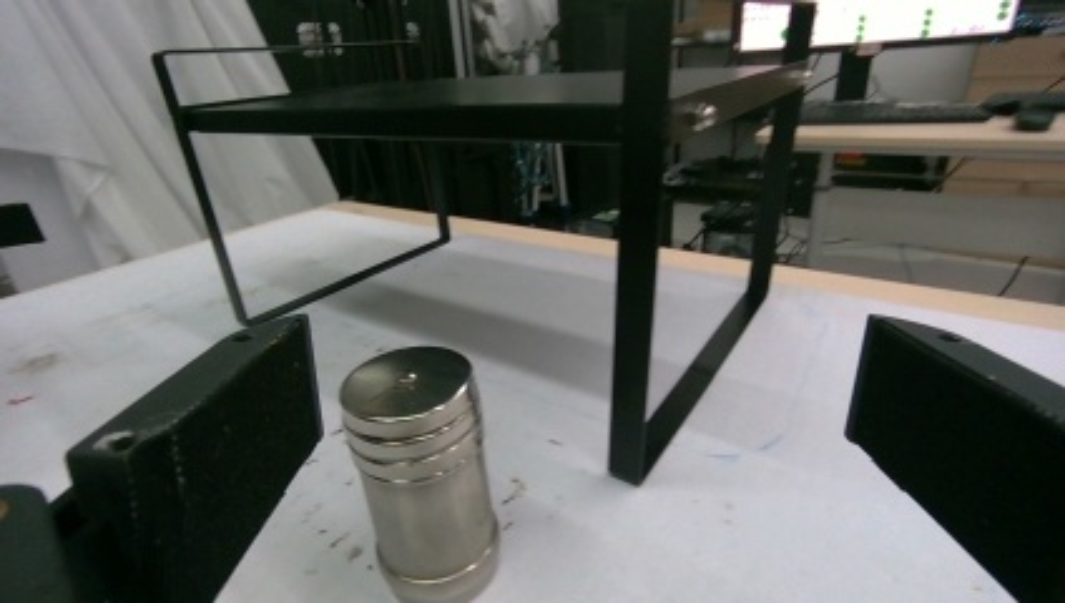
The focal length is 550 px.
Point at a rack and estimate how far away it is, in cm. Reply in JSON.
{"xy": [503, 119], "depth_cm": 19.8}
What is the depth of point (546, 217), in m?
2.665
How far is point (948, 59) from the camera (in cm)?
223.0
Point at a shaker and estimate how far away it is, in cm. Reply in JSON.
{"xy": [420, 473], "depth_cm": 15.3}
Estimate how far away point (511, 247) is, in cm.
50.7
